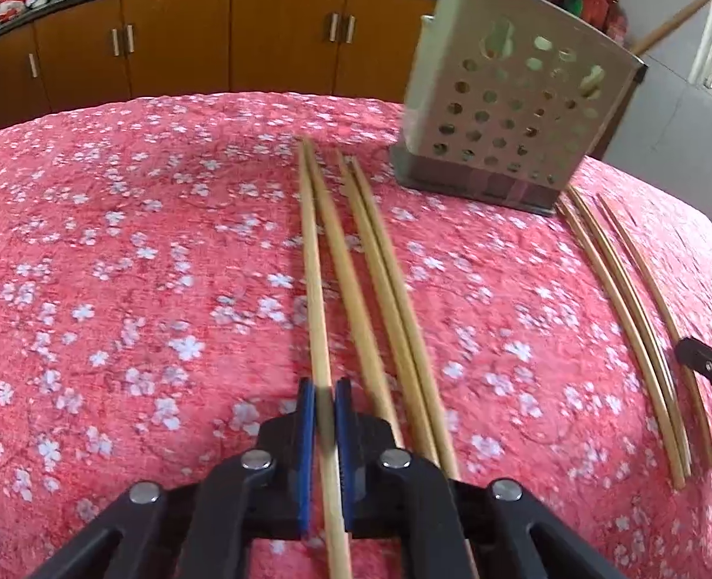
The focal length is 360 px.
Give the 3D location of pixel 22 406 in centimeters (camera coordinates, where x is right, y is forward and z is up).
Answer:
(-13.5, 9.4, -4.7)

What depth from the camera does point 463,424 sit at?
132mm

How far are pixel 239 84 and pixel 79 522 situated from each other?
1.362 metres

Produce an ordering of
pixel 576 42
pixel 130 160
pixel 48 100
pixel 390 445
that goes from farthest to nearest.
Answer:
pixel 48 100, pixel 130 160, pixel 576 42, pixel 390 445

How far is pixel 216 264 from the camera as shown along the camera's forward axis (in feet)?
0.521

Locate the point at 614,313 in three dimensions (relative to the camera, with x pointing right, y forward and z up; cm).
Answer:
(17.1, 19.4, -1.3)

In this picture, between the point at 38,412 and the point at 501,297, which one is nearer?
the point at 38,412

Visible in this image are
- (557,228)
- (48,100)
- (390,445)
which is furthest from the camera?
(48,100)

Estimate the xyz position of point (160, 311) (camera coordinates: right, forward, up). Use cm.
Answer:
(-8.2, 13.7, -0.9)

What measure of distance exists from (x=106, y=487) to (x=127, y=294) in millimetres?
85

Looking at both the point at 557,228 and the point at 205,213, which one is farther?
the point at 557,228

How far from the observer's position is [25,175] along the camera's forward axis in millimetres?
179

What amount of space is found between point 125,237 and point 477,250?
0.193m

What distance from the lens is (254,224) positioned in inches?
7.09

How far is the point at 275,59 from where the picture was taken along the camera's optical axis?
3.495 ft

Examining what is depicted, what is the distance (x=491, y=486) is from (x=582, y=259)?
214 mm

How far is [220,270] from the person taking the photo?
0.157 m

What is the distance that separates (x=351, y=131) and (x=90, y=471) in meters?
0.271

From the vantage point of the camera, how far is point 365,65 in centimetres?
114.8

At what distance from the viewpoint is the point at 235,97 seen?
0.913 ft

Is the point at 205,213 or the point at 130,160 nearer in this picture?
the point at 205,213

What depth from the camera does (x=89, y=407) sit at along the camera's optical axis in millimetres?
104

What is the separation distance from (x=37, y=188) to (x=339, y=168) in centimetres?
21.7
